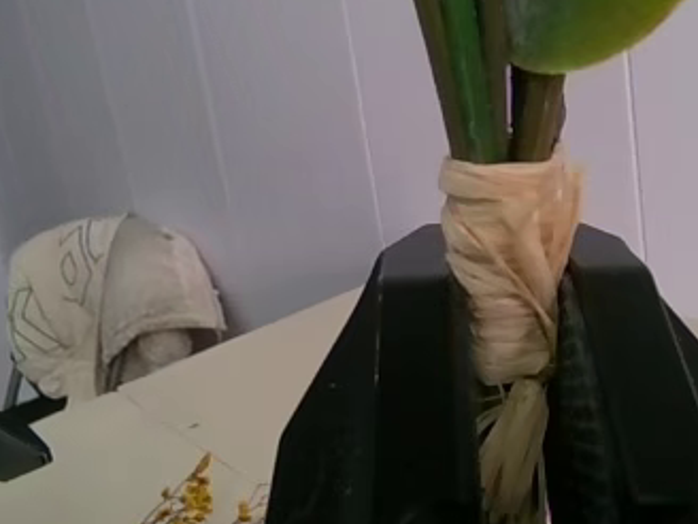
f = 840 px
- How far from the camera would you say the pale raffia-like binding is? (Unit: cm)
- Estimated at 7.3 cm.
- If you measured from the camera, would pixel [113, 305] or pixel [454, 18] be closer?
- Pixel [454, 18] is in front.
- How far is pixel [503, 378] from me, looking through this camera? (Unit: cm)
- 7.7 cm or so.
